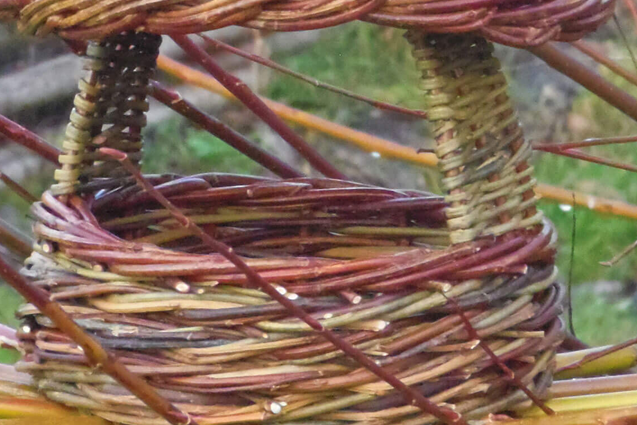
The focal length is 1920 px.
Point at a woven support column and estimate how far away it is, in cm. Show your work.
Location: (475, 136)
Opposite edges: (447, 35), (503, 233)
Span in the image = √((503 − 447)² + (233 − 35)²) = 206 px
Actual span ≈ 8.5 cm
Depth = focal length × actual span / span in the image = 1920 × 8.5 / 206 = 79.2 cm
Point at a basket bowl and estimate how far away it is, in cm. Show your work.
Location: (259, 340)
Opposite edges: (24, 308), (558, 322)
Span in the image = √((558 − 24)² + (322 − 308)²) = 534 px
Actual span ≈ 21.3 cm
Depth = focal length × actual span / span in the image = 1920 × 21.3 / 534 = 76.6 cm
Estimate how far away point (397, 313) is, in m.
0.751
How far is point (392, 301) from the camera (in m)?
0.753
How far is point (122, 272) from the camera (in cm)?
77.5
